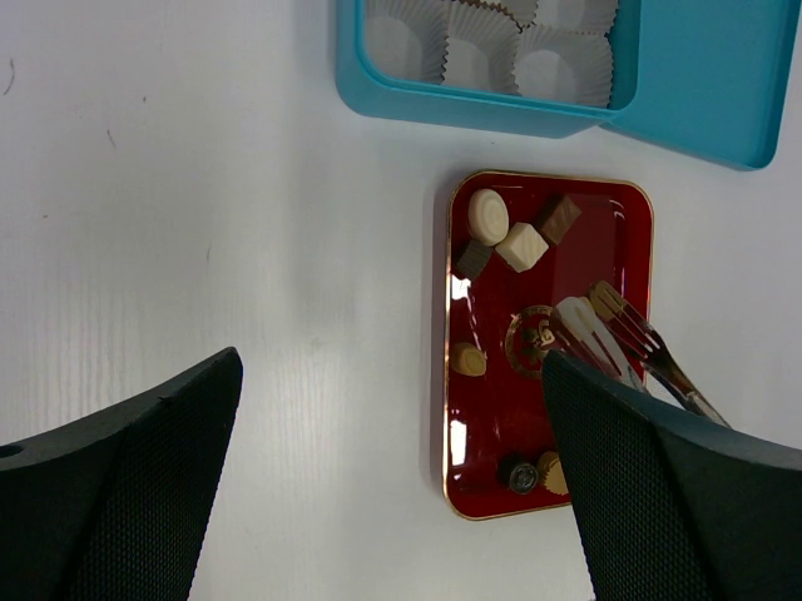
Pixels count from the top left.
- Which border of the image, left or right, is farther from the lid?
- Left.
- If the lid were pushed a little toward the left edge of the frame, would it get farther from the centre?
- No.
